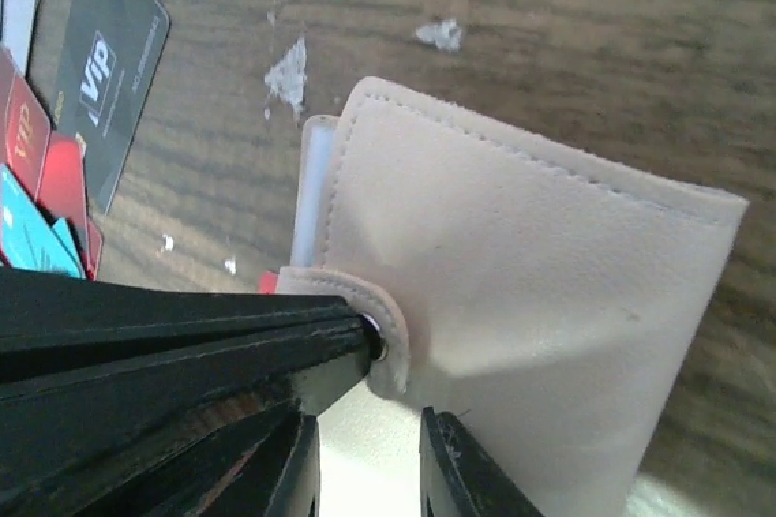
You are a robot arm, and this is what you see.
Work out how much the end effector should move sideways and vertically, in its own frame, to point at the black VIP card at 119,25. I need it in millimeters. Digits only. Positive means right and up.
[-81, 65]

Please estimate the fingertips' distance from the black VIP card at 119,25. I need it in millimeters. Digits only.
153

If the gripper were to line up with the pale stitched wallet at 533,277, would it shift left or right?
right

